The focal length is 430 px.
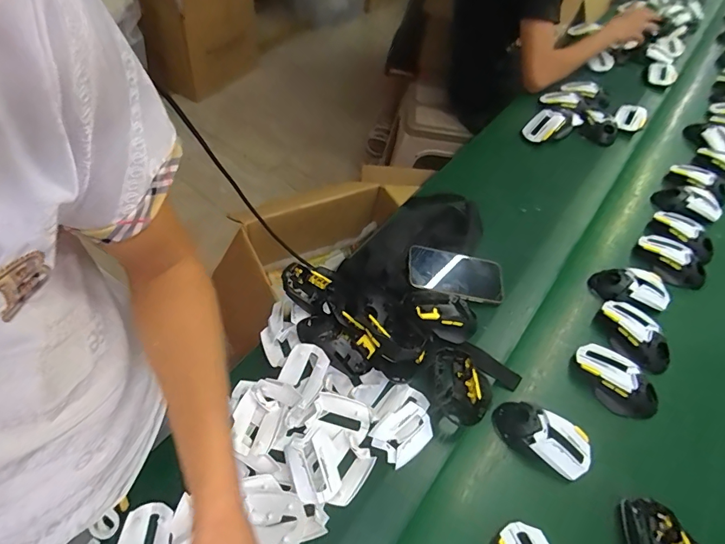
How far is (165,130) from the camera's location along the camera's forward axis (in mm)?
308

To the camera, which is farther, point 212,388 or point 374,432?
point 374,432

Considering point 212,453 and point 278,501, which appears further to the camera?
point 278,501

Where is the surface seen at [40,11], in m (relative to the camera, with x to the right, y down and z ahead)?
(-0.140, -0.114, 0.178)

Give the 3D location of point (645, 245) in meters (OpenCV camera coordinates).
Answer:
(0.497, -0.047, 0.800)

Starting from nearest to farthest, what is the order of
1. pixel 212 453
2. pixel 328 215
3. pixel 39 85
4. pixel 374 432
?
1. pixel 39 85
2. pixel 212 453
3. pixel 374 432
4. pixel 328 215

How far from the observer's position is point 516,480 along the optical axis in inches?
21.86

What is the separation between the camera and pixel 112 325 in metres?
0.384

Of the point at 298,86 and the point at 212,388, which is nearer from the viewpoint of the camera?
the point at 212,388

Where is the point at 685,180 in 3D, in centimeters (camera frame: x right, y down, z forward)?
(64.3, -18.4, 91.0)

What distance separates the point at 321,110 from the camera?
6.780 ft

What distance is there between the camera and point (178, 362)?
35.0cm

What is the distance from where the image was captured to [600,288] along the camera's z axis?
0.749 m

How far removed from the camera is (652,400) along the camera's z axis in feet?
2.040

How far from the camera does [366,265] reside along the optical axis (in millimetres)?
664

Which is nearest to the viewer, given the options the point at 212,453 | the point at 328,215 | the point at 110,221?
the point at 110,221

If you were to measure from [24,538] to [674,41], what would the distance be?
1.652m

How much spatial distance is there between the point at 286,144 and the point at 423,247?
1.423 m

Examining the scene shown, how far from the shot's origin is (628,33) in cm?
108.5

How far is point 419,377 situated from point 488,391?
3.51 inches

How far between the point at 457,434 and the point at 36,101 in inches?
22.42

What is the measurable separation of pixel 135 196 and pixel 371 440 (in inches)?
15.85

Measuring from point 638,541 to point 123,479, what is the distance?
569 millimetres
